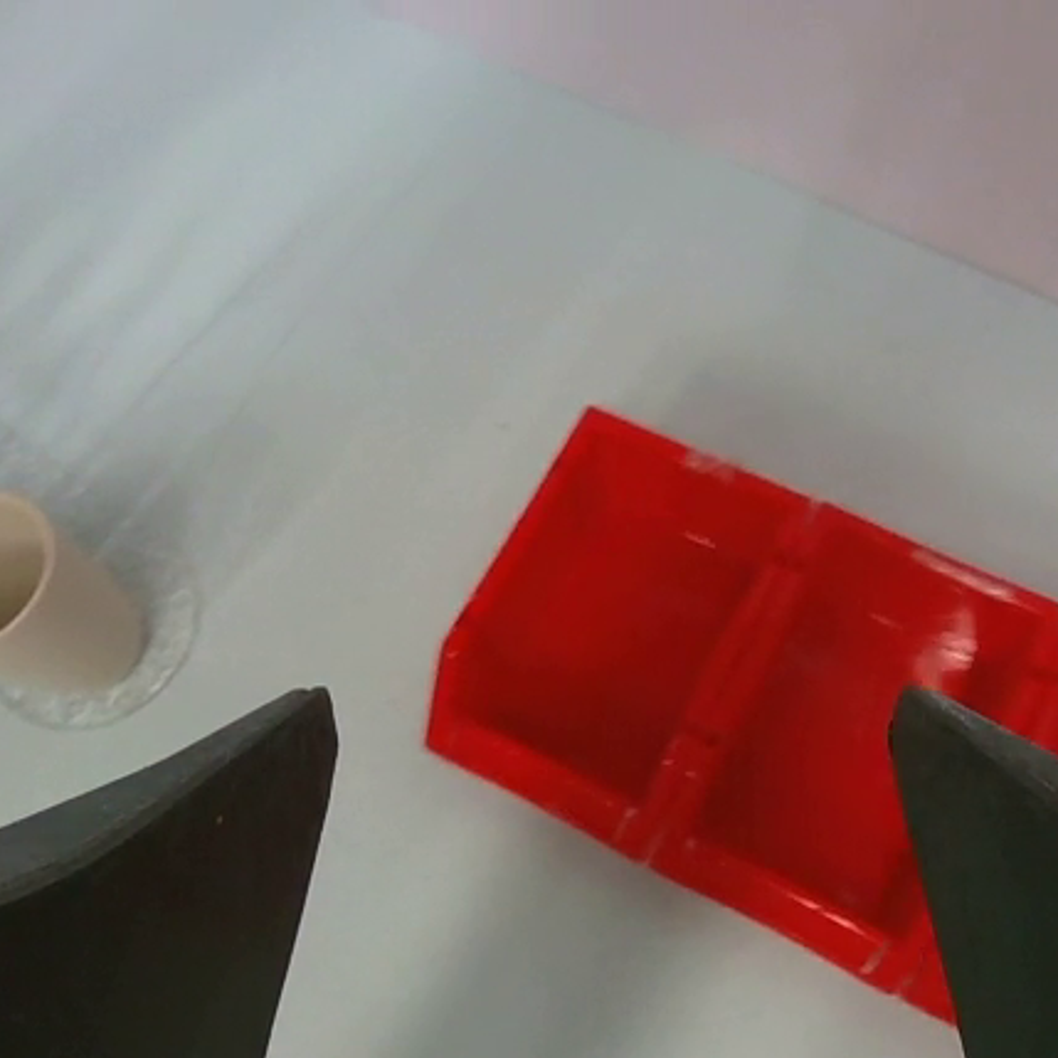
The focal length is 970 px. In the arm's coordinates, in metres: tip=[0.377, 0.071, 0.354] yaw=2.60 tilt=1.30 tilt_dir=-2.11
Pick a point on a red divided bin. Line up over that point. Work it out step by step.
Red divided bin: pixel (686, 647)
Going straight down, the gripper lands at: (647, 920)
Offset right in the picture ~ 0.023 m
Offset up in the picture ~ 0.135 m
Picture right, in the arm's axes = (cos(yaw), sin(yaw)) = (cos(2.60), sin(2.60)) = (-0.857, 0.516)
Picture up, in the arm's axes = (-sin(yaw), cos(yaw)) = (-0.516, -0.857)
Move = offset right * picture right + offset up * picture up = 0.023 * (-0.857, 0.516) + 0.135 * (-0.516, -0.857) = (-0.089, -0.104) m
Target = tip + move = (0.377, 0.071) + (-0.089, -0.104) = (0.288, -0.033) m
Length of the move = sqrt((-0.089)**2 + (-0.104)**2) = 0.137 m
Lined up before moving (within 0.02 m)? 0.137 >= 0.02, so no
